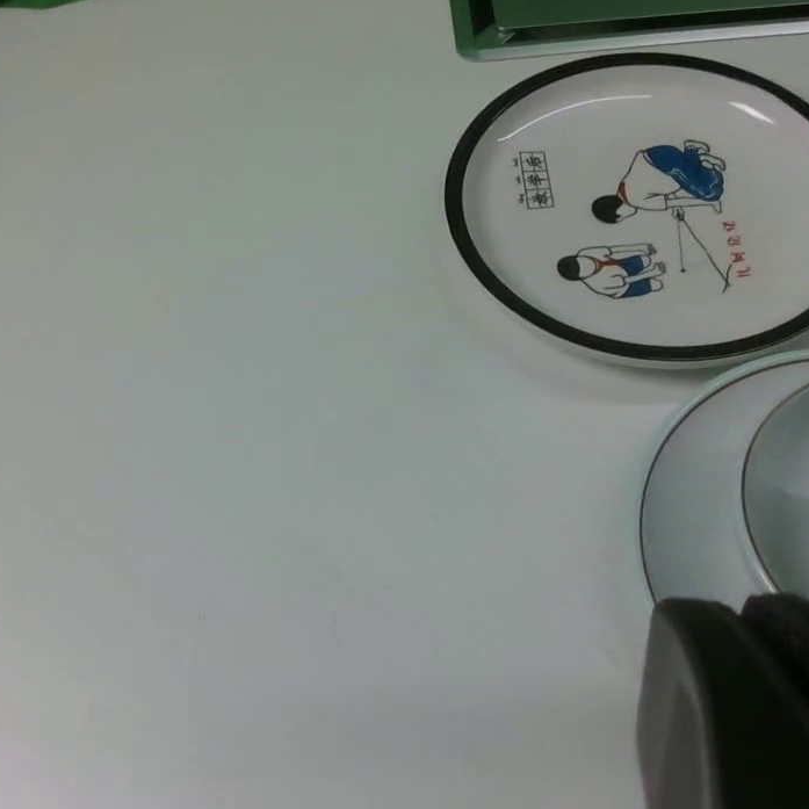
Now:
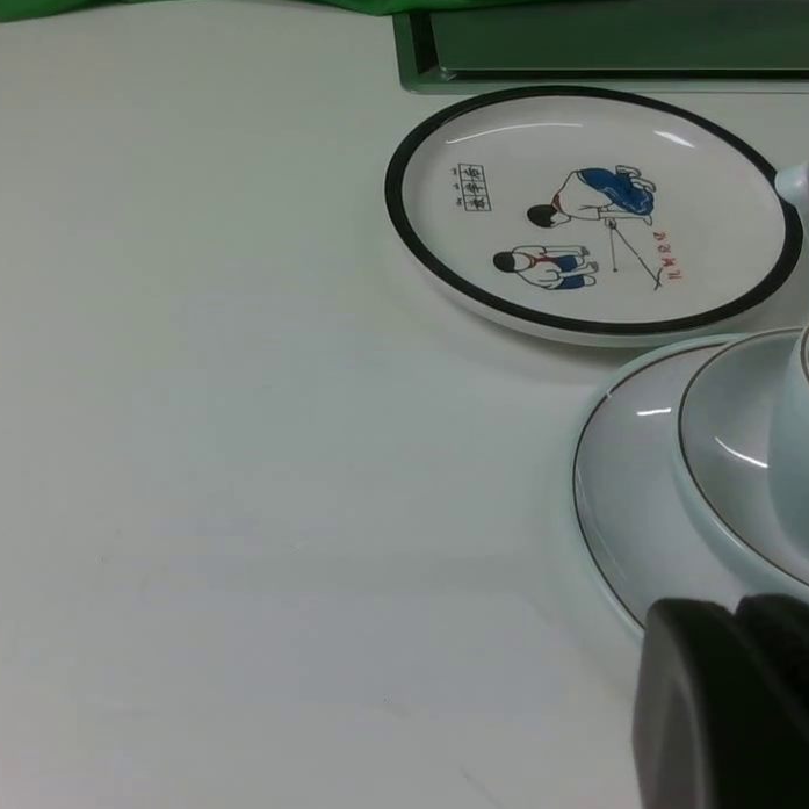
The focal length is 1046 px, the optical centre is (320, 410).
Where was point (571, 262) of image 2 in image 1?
[638, 264]
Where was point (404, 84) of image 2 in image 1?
[460, 49]
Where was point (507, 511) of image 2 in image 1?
[576, 555]
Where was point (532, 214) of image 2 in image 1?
[596, 207]
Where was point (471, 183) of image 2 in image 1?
[533, 175]
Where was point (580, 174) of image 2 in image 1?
[647, 154]
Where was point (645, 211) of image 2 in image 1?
[715, 196]
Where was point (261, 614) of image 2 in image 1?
[349, 675]
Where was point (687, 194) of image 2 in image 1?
[761, 175]
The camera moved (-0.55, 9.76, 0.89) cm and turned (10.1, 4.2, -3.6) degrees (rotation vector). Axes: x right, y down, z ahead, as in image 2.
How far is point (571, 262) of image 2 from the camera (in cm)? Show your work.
In image 1: (638, 264)
Lens distortion: small
Corrected for the turn = (638, 264) rotated by (-10.1, -4.2, 3.6) degrees = (556, 468)
Parallax in y = 468 - 262 = 206 px
Pixels from centre = 468 - 410 = 58 px
Depth = (focal length * move down - pixels from centre * move ahead) / parallax = (1046 * 9.76 - 58 * 0.89) / 206 = (10208.96 - 51.62) / 206 = 10157.34 / 206 = 49.3 cm
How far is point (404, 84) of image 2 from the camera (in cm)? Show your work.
In image 1: (460, 49)
Lens distortion: small
Corrected for the turn = (460, 49) rotated by (-10.1, -4.2, 3.6) degrees = (394, 254)
Parallax in y = 254 - 84 = 170 px
Pixels from centre = 254 - 410 = -156 px
Depth = (focal length * move down - pixels from centre * move ahead) / parallax = (1046 * 9.76 - (-156) * 0.89) / 170 = (10208.96 - (-138.84)) / 170 = 10347.8 / 170 = 60.9 cm
